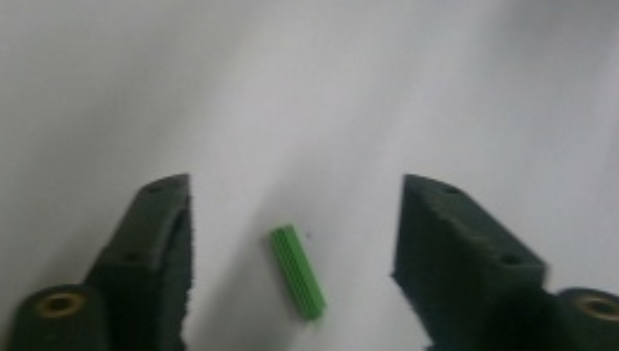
<question>Guess how far the spot at pixel (307, 170) is from the lens. In cm, please. A rough figure will do.</question>
<answer>Approx. 15 centimetres.</answer>
<question>Has the spot at pixel (558, 321) got more than 3 centimetres of space between it and the camera? (Y/N)</question>
<answer>Y.</answer>
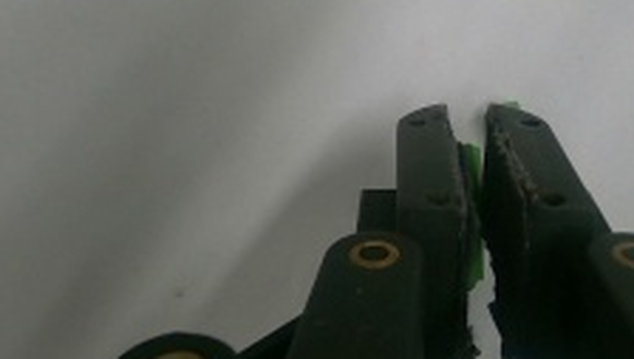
<question>Guess how far the spot at pixel (459, 35) is from the lens. In cm, please. A rough figure will do.</question>
<answer>Approx. 12 centimetres.</answer>
<question>Has the spot at pixel (496, 151) got more than 4 centimetres of space between it and the camera? (Y/N)</question>
<answer>Y.</answer>
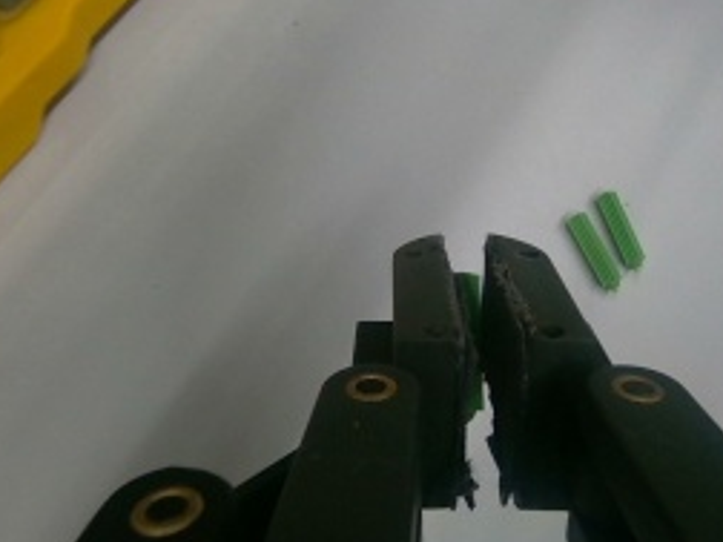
<question>Guess how far the spot at pixel (586, 98) is from the lens. In cm, please. A rough figure will do.</question>
<answer>Approx. 20 centimetres.</answer>
<question>Has the spot at pixel (268, 405) got more than 11 centimetres of space between it and the camera? (Y/N)</question>
<answer>Y.</answer>
